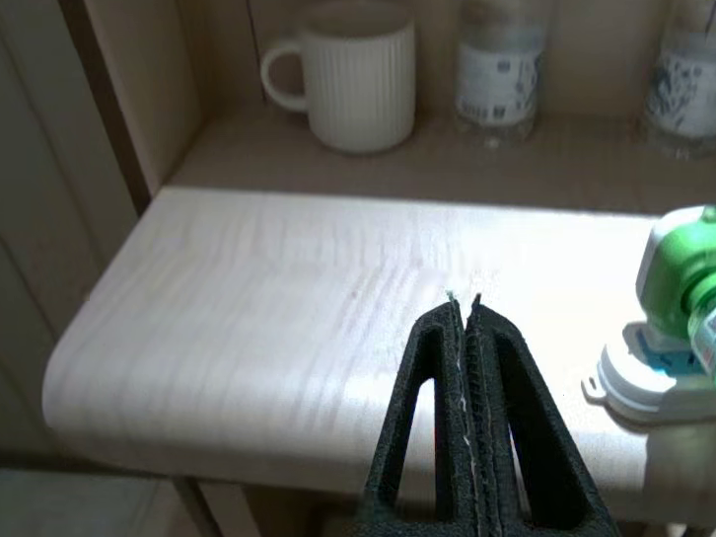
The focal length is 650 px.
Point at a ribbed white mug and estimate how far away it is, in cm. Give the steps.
Position in the image: (341, 112)
Edges: (260, 75), (414, 75)
Span in the image = 414 - 260 = 154 px
Actual span: about 12.5 cm
Depth = focal length * actual span / span in the image = 650 * 12.5 / 154 = 52.8 cm
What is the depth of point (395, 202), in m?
0.49
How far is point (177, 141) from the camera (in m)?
0.52
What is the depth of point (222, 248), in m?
0.45
